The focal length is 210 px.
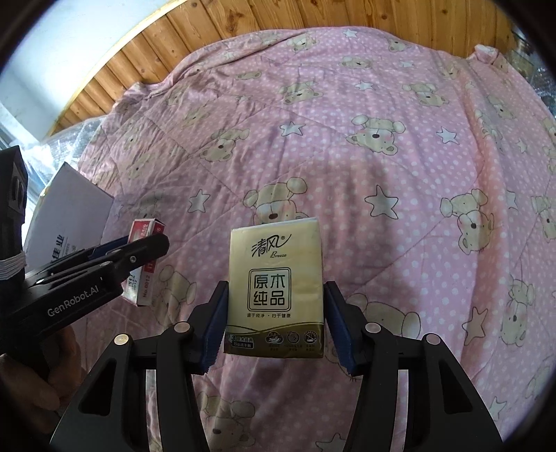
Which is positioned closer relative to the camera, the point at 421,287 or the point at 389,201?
the point at 421,287

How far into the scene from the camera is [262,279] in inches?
4.13

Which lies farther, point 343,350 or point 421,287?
point 421,287

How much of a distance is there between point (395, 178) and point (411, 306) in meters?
0.102

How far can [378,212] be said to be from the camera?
5.84 inches

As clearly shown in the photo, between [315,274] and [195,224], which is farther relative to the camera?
[195,224]

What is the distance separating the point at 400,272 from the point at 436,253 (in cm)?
3.3

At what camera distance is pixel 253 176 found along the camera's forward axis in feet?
0.657

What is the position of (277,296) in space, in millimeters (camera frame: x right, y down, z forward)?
(1, 32, 100)

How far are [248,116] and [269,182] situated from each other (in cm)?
12.1

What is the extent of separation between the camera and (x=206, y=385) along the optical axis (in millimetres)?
131

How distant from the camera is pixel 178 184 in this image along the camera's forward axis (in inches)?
9.23

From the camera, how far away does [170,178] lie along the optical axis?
0.807 feet

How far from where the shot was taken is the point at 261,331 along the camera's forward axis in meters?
0.095

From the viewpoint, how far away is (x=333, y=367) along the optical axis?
4.52 inches

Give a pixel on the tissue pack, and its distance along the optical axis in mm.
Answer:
[276, 288], 101 mm

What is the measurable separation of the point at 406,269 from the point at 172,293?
0.630ft

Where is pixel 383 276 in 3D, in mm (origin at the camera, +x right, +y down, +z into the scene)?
(73, 31, 130)
